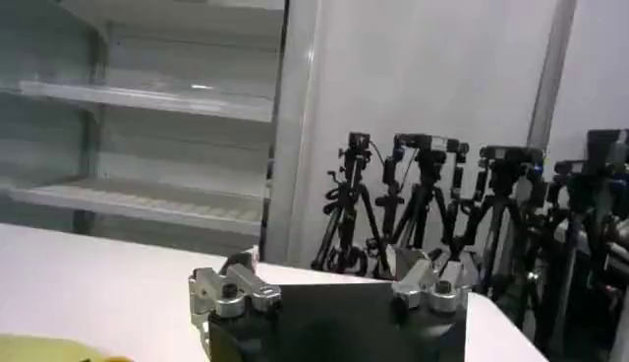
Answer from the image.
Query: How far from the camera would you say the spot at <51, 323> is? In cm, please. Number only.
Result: 34.8
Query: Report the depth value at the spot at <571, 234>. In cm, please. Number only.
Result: 105.4
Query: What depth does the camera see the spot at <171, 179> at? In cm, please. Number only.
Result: 143.5
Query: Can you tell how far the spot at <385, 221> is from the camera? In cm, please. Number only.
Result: 113.1
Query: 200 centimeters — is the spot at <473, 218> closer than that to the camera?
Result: Yes
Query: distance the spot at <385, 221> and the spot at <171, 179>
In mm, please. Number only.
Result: 947
